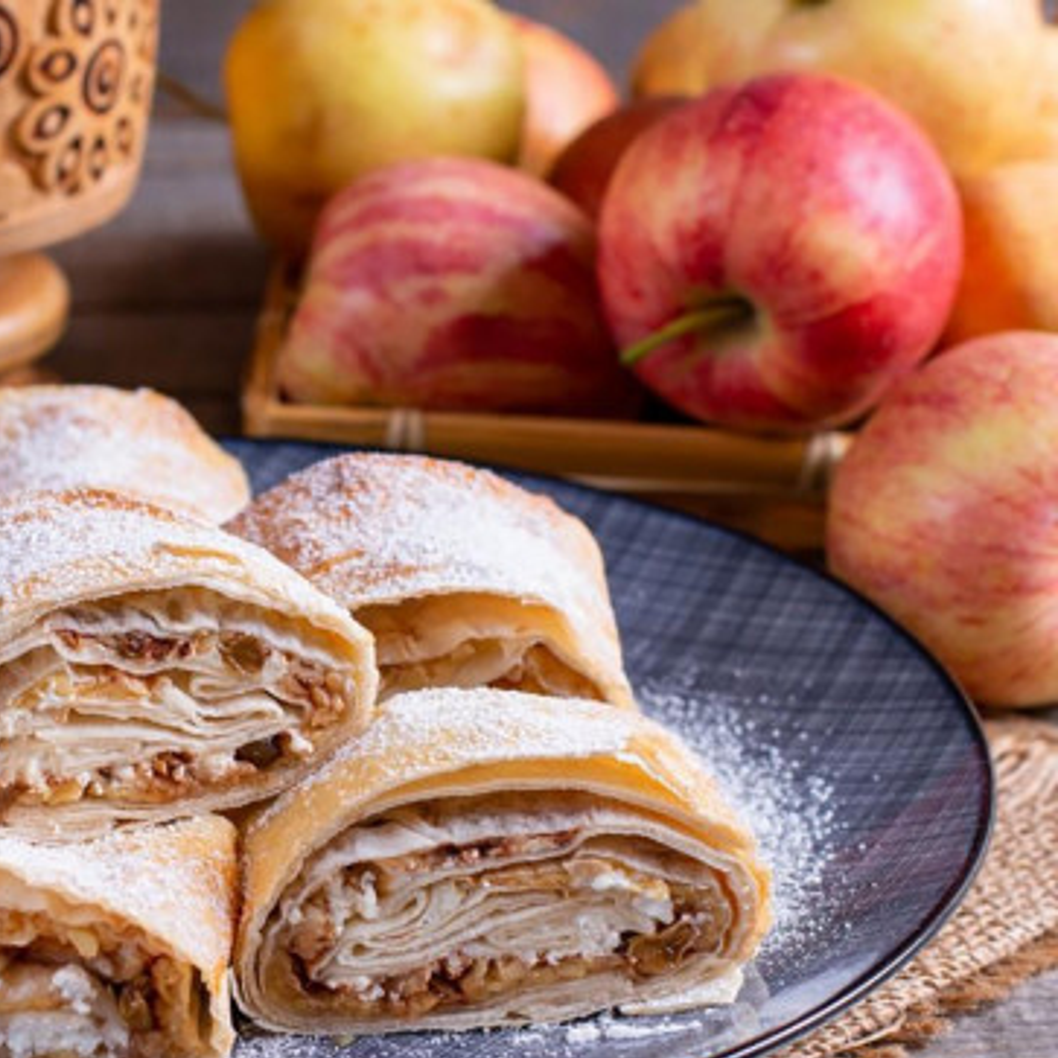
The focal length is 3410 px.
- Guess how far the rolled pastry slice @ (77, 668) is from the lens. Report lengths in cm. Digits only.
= 55.7
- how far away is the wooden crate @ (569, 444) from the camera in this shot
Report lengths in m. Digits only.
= 0.709
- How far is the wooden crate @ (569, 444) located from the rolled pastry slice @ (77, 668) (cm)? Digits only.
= 18.8
